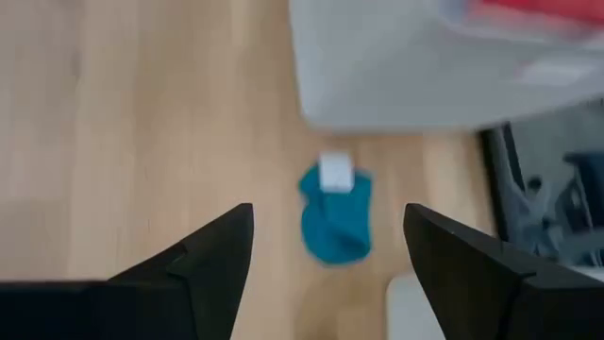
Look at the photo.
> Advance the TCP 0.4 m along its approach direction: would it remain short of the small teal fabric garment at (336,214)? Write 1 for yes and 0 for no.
0
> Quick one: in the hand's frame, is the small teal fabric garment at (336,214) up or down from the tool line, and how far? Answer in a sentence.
In gripper coordinates, the vertical correction needed to align with the small teal fabric garment at (336,214) is 0.097 m down.
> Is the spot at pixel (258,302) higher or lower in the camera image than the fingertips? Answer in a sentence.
In the camera image, the spot at pixel (258,302) appears lower than the fingertips.
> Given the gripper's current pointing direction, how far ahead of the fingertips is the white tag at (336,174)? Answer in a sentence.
Along the tool axis, the white tag at (336,174) sits beyond the tool tip by 0.225 m.
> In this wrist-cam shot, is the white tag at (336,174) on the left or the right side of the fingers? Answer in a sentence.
From the hand's current position, the white tag at (336,174) is to the right.
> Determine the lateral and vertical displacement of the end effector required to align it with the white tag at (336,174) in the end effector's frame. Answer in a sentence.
To line the gripper up with the white tag at (336,174) in its own frame, it should move 0.028 m to the right and 0.070 m down.
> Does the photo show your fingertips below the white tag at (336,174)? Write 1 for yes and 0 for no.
1.
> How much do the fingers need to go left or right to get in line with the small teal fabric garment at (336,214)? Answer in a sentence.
To be in line with the small teal fabric garment at (336,214), the fingertips should slide 0.025 m to the right.
